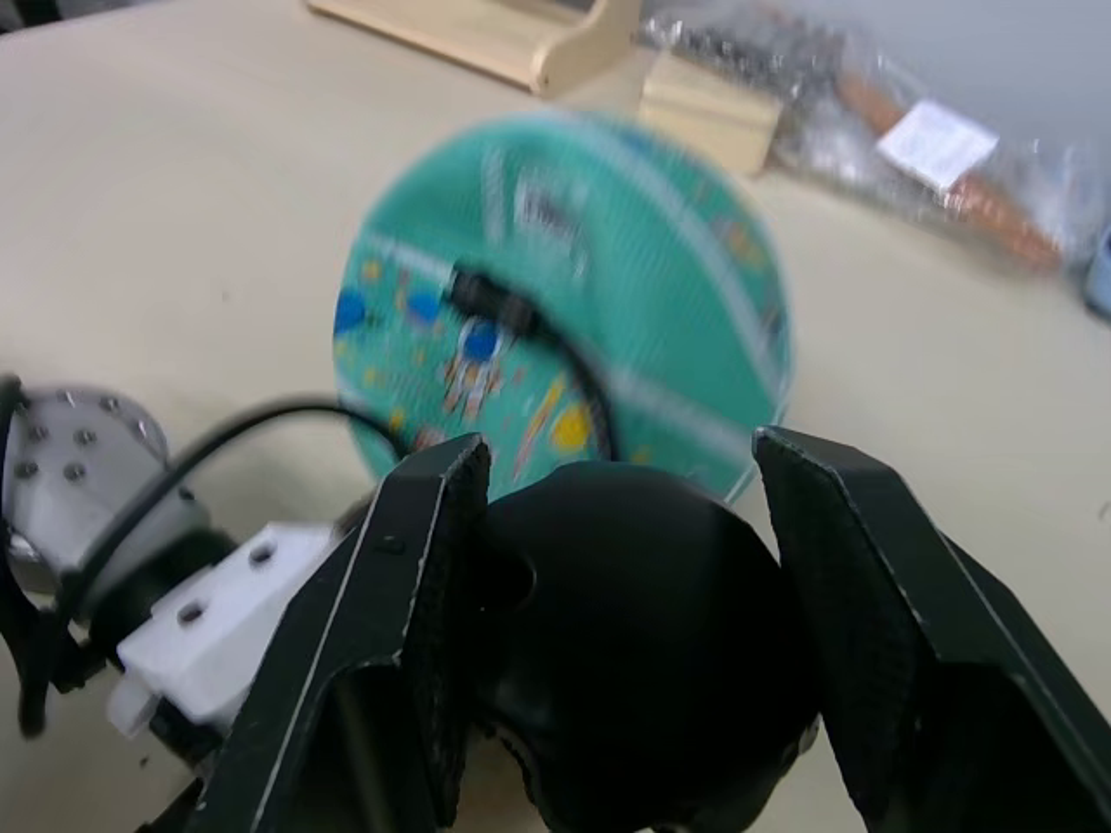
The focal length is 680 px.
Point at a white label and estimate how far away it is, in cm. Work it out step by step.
Location: (934, 143)
Edge pixels: (900, 122), (973, 166)
Span in the image = √((973 − 900)² + (166 − 122)²) = 85 px
True span ≈ 6.0 cm
Distance = focal length × true span ÷ span in the image = 680 × 6.0 ÷ 85 = 48.0 cm
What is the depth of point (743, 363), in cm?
19.9
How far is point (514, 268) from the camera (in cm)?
22.8
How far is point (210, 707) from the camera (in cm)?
14.4
